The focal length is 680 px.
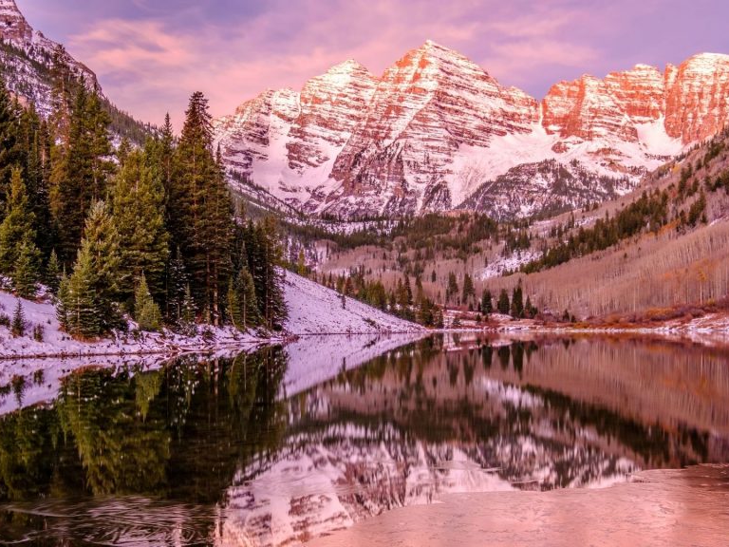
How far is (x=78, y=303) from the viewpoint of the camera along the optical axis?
179ft

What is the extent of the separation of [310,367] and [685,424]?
31.6m

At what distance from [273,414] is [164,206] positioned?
48.5 meters

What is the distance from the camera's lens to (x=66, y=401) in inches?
1150

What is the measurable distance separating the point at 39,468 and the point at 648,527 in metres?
14.4

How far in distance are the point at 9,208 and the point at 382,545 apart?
61.1 metres

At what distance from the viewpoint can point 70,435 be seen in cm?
2185

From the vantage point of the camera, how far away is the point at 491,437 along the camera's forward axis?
955 inches

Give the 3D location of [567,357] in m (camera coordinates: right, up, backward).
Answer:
(20.85, -8.65, -70.03)

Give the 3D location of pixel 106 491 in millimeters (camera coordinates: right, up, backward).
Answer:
(-5828, -4928, -15342)

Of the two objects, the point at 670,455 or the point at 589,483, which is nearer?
the point at 589,483

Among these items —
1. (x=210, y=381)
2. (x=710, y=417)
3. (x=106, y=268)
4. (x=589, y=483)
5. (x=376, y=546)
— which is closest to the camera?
(x=376, y=546)

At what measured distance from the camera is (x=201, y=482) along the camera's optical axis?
638 inches

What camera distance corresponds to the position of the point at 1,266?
5821cm

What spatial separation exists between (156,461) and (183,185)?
6237 centimetres

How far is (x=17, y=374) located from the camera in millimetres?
39695

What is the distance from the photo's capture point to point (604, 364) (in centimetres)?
5899

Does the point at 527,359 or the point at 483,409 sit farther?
the point at 527,359

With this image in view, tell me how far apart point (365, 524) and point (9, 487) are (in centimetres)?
843

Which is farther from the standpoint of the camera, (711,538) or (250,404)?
(250,404)

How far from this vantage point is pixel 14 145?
66794mm

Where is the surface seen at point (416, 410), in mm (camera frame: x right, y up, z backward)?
(2379, -6314, -31275)

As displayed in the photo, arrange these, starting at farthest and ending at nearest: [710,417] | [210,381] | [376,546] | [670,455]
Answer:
1. [210,381]
2. [710,417]
3. [670,455]
4. [376,546]
